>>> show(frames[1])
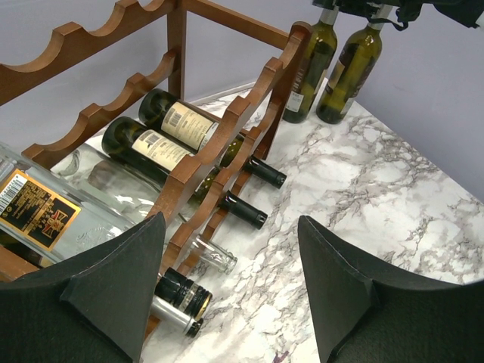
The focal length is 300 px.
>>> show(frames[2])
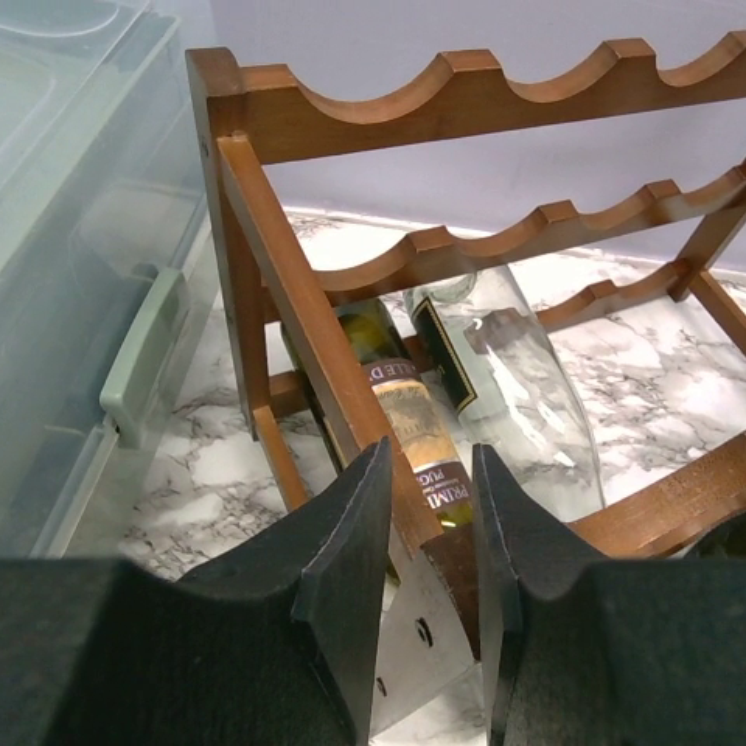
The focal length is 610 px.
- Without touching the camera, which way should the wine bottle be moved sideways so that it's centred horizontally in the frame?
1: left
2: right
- 1
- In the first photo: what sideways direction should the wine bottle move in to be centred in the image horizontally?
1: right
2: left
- 1
